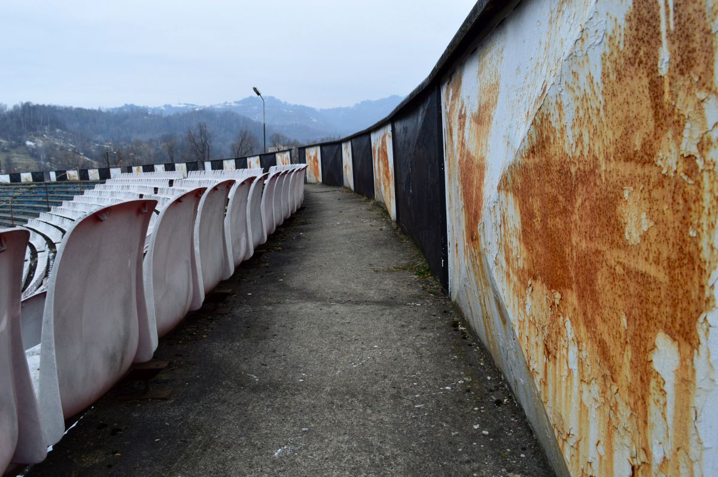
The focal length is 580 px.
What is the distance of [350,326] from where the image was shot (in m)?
4.37

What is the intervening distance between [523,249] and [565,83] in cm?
85

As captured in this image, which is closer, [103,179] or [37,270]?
[37,270]

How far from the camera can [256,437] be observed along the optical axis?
9.03 ft

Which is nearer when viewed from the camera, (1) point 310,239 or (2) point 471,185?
(2) point 471,185

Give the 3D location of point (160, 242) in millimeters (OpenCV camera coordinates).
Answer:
(-1164, 26, 3396)

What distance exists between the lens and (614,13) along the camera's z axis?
1567mm

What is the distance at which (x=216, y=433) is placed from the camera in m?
2.81

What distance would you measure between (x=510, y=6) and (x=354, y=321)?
8.45 feet

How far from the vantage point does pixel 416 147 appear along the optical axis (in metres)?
6.39

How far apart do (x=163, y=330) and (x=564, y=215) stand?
2.57 meters

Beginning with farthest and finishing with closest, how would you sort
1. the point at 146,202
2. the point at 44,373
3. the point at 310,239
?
the point at 310,239 → the point at 146,202 → the point at 44,373

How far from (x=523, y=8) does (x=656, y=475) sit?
198 cm

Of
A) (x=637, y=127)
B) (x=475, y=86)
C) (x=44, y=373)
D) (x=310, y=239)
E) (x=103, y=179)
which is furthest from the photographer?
(x=103, y=179)

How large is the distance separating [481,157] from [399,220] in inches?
214

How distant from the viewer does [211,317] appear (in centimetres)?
470

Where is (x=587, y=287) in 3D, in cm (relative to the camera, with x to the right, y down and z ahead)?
(73, 16, 186)

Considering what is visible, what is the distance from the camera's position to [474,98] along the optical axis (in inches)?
143

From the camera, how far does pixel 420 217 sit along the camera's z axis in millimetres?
6363

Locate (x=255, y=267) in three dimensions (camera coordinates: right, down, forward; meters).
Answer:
(-1.19, 0.33, 6.67)

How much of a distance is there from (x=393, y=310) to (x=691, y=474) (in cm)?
353

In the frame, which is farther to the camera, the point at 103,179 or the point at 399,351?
the point at 103,179

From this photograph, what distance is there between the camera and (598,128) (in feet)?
5.66
